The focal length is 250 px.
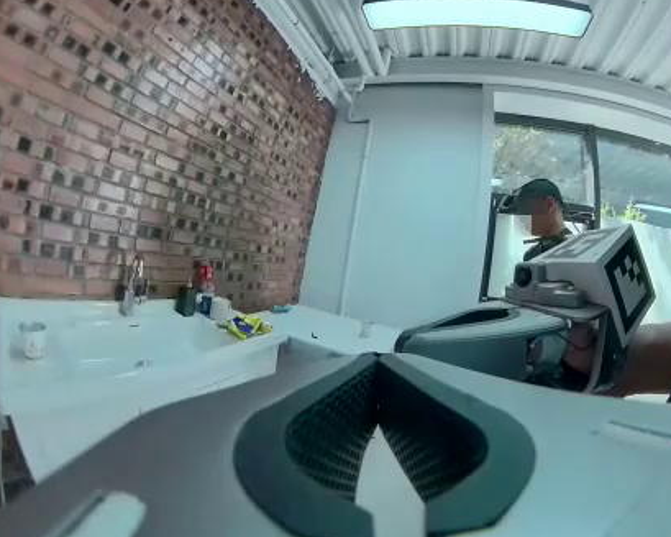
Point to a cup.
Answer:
[35,340]

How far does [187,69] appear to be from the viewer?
856 mm

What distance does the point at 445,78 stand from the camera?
5.158ft

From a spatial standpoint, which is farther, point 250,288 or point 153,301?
point 250,288

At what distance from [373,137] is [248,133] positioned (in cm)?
108.7

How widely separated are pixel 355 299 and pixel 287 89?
1615 mm

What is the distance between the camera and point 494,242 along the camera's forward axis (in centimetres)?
173.0

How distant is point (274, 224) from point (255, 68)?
0.999 m

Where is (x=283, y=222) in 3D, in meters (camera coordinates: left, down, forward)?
(0.382, -0.325, 1.771)

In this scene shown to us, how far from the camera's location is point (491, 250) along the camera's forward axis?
173.4 cm

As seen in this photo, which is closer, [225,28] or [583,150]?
[225,28]

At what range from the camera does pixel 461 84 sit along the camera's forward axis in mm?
1599

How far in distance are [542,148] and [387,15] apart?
6.121ft

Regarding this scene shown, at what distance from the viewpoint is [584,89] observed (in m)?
1.075

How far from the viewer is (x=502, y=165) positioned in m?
1.824

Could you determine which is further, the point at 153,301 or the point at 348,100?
the point at 348,100

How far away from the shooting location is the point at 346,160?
6.563ft

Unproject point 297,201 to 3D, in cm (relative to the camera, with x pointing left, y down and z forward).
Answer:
(29.8, -51.2, 187.2)
